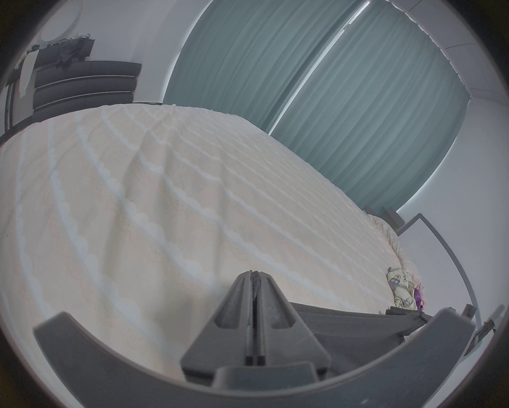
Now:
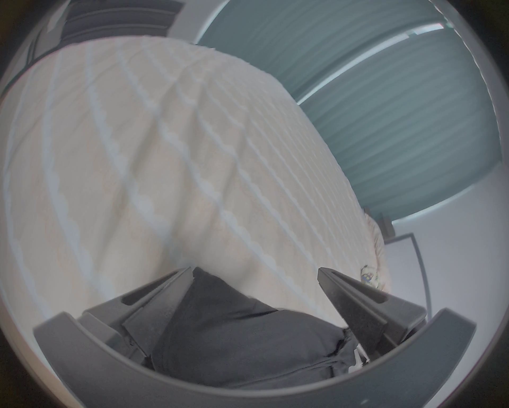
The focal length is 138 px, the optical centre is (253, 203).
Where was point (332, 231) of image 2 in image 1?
[345, 253]
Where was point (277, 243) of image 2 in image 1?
[292, 301]
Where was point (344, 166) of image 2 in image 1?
[332, 177]
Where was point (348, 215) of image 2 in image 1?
[354, 226]
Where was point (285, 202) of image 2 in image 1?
[287, 248]
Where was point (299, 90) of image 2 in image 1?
[267, 120]
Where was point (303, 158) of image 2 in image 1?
[291, 189]
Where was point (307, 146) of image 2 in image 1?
[291, 173]
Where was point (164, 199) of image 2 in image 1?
[148, 300]
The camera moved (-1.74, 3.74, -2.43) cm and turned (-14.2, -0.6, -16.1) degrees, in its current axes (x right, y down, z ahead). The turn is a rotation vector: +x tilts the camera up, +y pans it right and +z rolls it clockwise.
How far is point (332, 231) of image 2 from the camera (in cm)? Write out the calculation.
Same point in image 1: (345, 253)
Lens distortion: too large to triangulate
Depth by eye: about 39.9 cm
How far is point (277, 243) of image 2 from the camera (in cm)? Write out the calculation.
Same point in image 1: (292, 301)
Lens distortion: too large to triangulate
Depth by eye: about 22.2 cm
